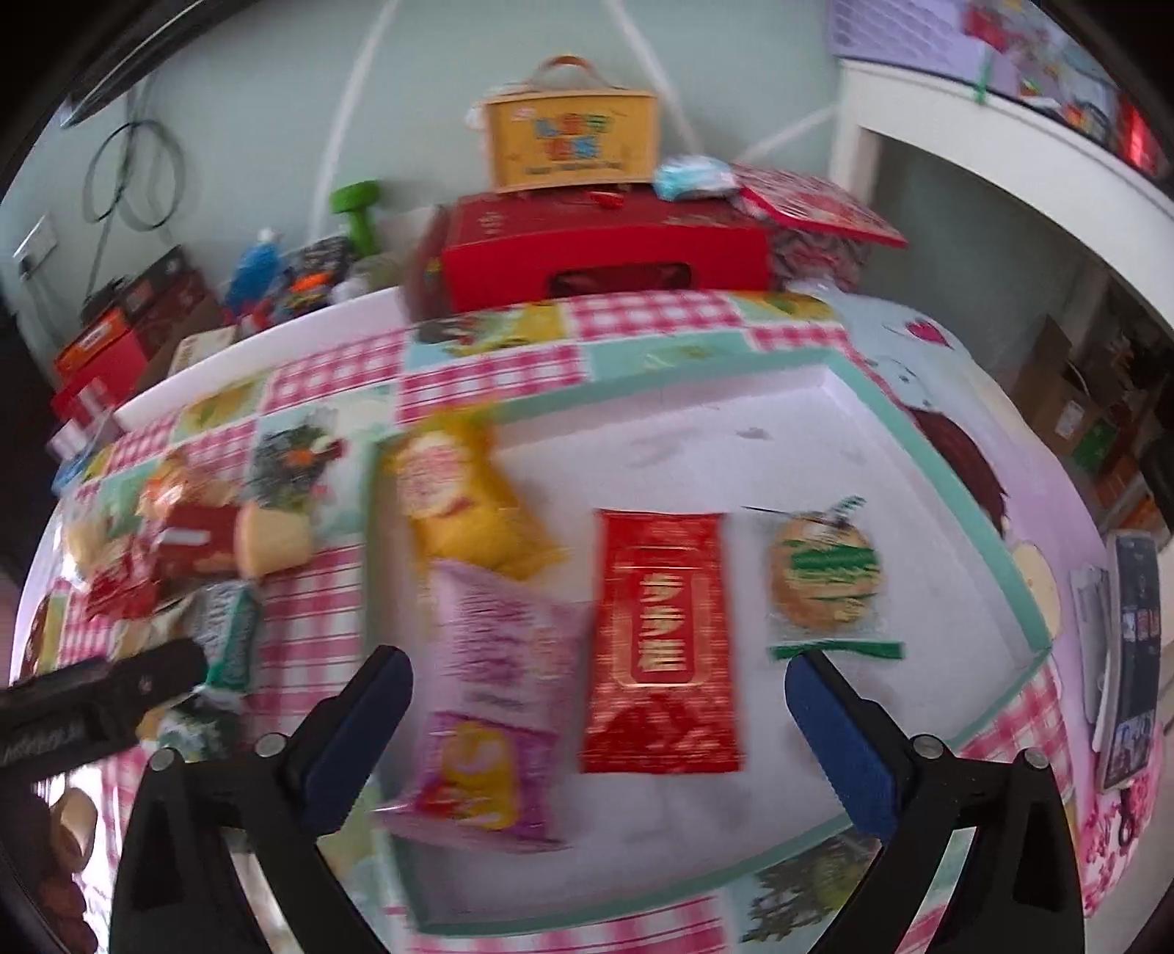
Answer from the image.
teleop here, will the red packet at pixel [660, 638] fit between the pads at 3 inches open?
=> yes
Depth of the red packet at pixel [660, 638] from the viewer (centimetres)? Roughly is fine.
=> The red packet at pixel [660, 638] sits about 17 centimetres away.
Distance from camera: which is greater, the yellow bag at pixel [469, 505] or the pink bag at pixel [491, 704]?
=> The yellow bag is deeper.
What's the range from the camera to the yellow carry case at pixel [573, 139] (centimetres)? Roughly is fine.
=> Approximately 40 centimetres.
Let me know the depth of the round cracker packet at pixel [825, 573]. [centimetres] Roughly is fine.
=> The round cracker packet at pixel [825, 573] sits about 17 centimetres away.
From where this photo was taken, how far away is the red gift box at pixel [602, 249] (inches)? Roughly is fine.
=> Depth: 15 inches.
